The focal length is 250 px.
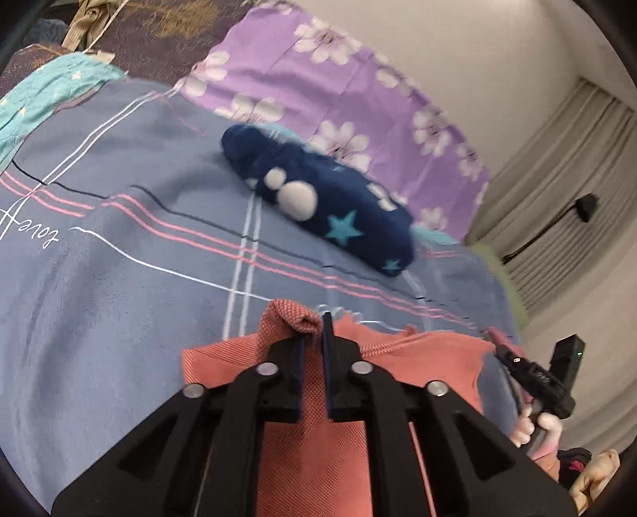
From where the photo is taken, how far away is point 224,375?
14.4 cm

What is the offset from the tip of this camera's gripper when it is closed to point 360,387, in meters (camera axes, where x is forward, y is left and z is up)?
(-0.058, -0.015, -0.008)

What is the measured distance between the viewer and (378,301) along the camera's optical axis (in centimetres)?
31.2

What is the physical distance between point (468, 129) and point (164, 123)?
1.416 m

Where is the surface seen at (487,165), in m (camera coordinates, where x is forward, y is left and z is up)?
(1.202, -1.113, 0.599)

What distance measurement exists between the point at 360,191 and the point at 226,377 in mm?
301

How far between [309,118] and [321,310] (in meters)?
0.709

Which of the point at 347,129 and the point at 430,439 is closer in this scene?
the point at 430,439

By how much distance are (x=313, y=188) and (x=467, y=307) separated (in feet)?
2.089

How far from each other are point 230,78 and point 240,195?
572 mm

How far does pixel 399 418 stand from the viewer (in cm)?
5.4

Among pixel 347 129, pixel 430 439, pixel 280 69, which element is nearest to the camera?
pixel 430 439

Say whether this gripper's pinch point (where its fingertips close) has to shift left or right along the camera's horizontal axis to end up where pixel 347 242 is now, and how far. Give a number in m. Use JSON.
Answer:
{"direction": "right", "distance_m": 0.047}

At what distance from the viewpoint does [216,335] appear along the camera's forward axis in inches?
6.71

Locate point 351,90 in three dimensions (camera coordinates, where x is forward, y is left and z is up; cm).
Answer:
(72.3, -13.0, 60.8)

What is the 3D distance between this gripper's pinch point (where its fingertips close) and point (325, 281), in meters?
0.152

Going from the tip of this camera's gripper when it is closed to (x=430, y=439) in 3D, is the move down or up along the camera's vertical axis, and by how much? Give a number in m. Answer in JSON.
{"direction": "down", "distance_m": 0.019}

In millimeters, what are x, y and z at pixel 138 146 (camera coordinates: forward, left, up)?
(270, 268, 170)

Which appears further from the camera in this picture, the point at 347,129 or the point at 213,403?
the point at 347,129

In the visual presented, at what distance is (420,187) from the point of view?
3.199 ft

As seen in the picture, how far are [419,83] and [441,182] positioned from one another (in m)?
0.499

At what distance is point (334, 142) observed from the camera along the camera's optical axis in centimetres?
78.7

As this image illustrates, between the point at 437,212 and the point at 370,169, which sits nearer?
the point at 370,169

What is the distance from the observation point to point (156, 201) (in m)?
0.206

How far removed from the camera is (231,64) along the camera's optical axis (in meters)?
0.569

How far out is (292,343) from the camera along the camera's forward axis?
96 mm

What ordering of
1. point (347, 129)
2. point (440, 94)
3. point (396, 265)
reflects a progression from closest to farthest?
point (396, 265)
point (347, 129)
point (440, 94)
